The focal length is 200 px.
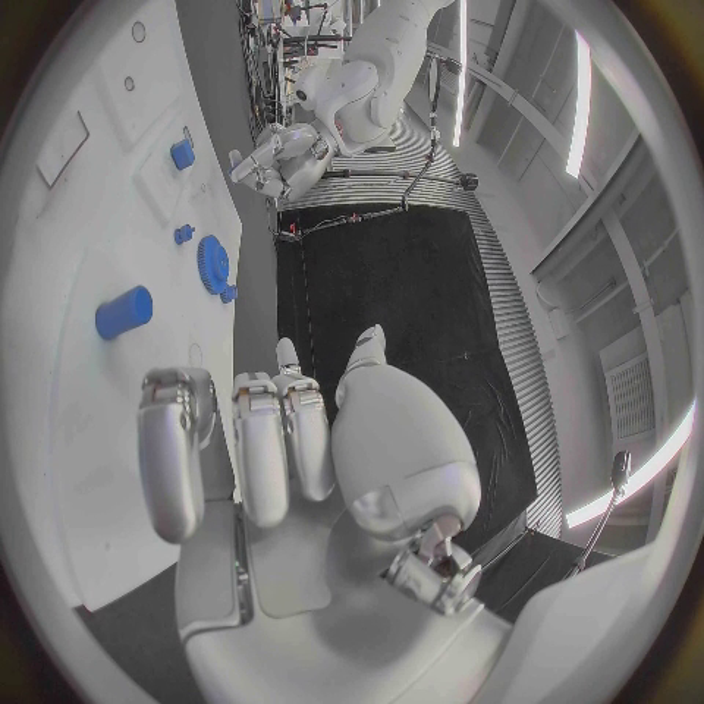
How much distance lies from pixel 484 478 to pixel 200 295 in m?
1.275

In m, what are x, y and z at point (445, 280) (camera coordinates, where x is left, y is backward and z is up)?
(-0.598, -1.073, 0.344)

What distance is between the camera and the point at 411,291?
1.032 meters

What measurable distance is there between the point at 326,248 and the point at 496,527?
1.575m

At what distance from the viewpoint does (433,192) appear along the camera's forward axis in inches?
49.26

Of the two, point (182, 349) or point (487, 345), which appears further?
point (487, 345)

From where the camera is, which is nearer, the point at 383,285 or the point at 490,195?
the point at 383,285

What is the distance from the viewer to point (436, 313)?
1.030 m

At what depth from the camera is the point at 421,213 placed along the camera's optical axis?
3.725 ft

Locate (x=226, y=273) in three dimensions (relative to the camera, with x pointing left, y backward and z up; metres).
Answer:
(0.158, -0.227, 0.084)

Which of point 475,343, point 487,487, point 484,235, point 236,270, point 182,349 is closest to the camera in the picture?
point 182,349

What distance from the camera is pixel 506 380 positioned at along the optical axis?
3.326 feet

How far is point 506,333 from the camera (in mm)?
1126

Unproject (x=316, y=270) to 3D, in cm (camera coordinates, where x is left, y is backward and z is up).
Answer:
(15.3, -98.9, 34.0)

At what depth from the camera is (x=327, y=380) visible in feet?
2.962

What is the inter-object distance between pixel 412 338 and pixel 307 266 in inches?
24.63

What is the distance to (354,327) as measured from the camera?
0.962m

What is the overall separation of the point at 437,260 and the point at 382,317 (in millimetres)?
502

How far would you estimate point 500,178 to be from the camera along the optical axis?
1.735 m

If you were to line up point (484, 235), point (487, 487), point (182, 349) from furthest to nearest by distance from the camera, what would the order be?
point (484, 235), point (487, 487), point (182, 349)

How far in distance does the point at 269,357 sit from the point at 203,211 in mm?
339

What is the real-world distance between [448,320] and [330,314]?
65.9 centimetres
